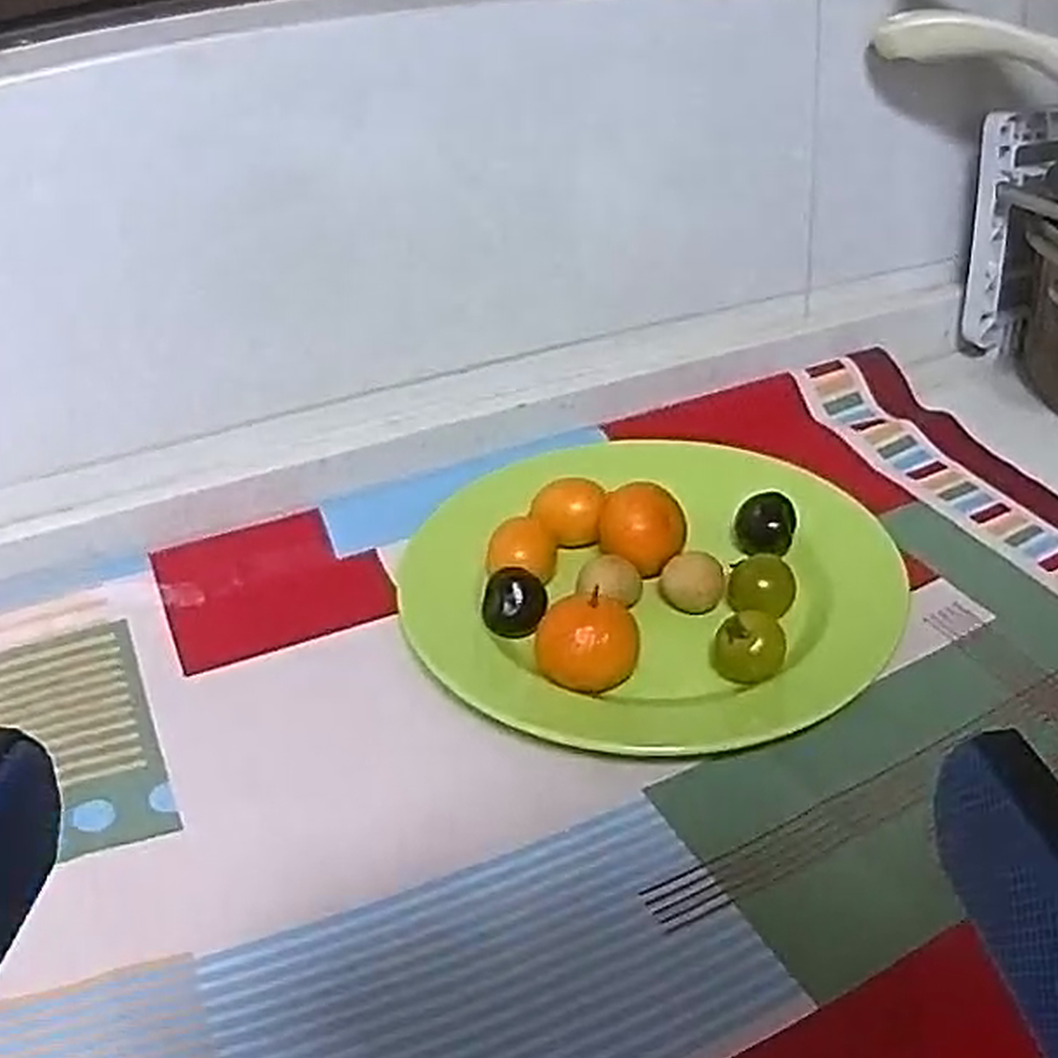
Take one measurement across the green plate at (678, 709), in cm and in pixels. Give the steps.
True size ≈ 21.6 cm
Opposite edges: (398, 600), (907, 600)
Apparent size = 907 - 398 = 509 px
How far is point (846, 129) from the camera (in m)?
0.58
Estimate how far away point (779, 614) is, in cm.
43.5
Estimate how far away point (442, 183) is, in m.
0.49
